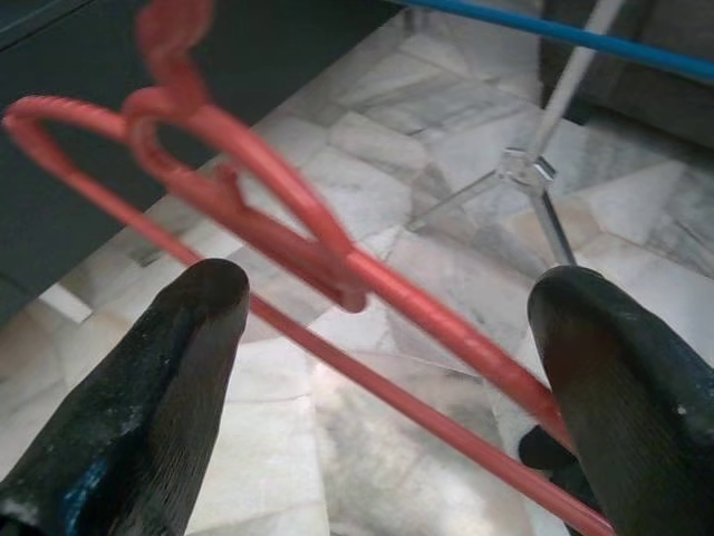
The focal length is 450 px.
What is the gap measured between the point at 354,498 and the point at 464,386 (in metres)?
0.261

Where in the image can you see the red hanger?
(279,212)

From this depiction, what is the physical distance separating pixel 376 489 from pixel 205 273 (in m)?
0.718

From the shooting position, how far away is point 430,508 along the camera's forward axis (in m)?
0.694

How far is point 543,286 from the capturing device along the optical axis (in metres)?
0.096

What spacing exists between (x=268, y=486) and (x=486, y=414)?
0.383 m

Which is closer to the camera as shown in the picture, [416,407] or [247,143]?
[247,143]

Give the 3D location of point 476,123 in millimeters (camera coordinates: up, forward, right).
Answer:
(361, 1102, 297)

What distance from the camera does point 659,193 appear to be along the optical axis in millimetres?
952

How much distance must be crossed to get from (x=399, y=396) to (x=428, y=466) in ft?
2.013

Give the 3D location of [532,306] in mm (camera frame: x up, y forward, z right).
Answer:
(-8, 101, 40)

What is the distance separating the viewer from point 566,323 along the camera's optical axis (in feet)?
0.286

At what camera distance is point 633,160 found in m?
1.002

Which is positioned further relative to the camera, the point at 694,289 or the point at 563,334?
the point at 694,289

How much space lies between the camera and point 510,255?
0.911 metres

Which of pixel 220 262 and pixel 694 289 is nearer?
pixel 220 262

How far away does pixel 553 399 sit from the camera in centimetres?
9.4

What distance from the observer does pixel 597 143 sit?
103.6 centimetres
